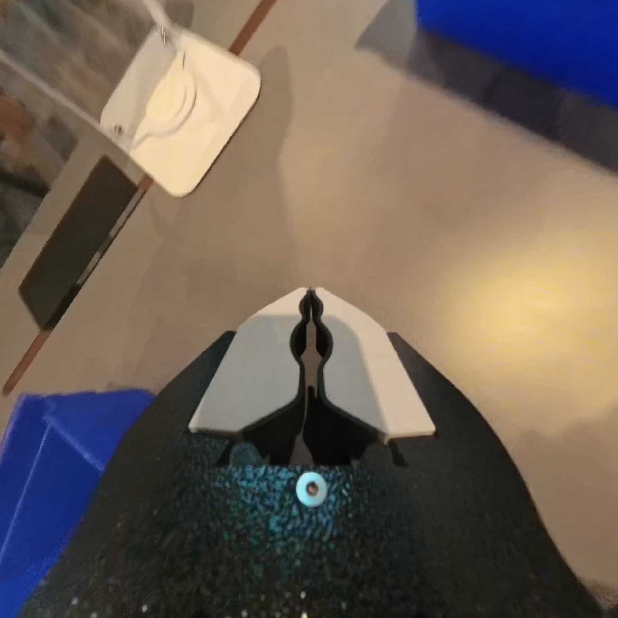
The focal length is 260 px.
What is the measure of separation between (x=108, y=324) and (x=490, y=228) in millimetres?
426

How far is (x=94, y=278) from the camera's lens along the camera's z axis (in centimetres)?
34.7

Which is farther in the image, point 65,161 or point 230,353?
point 65,161

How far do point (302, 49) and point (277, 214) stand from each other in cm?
18.2

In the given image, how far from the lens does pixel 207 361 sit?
83 mm

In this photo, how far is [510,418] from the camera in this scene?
18.8cm

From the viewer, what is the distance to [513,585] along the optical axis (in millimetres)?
39

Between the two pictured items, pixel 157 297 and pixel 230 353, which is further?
pixel 157 297

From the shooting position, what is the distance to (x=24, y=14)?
186.2cm

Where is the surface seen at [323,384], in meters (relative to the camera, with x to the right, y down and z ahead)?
(0.004, 0.022, 0.076)

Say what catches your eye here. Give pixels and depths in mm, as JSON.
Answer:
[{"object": "dark flat slab", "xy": [77, 244], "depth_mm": 365}, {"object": "bare grey table", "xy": [351, 217], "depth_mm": 242}]

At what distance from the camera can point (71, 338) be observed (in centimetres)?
35.0

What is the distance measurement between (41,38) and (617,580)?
325.2cm

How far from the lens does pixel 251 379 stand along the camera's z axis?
0.077 m

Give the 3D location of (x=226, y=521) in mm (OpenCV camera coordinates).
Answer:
(-14, 37, 45)

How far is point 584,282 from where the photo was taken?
0.597ft

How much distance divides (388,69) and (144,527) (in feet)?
1.138

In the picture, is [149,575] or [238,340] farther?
[238,340]
